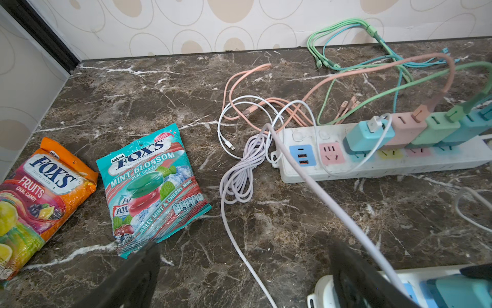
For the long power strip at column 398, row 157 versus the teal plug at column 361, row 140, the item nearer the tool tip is the teal plug.
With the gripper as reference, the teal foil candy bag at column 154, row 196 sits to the left.
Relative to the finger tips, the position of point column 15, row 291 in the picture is lower.
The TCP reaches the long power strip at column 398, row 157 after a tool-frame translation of 22.6 cm right, 2.7 cm down and 15.4 cm forward.
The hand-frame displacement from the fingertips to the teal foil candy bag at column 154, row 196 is 11.9 cm left, 6.4 cm down and 12.5 cm forward.
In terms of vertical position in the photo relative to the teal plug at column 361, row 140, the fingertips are further down.
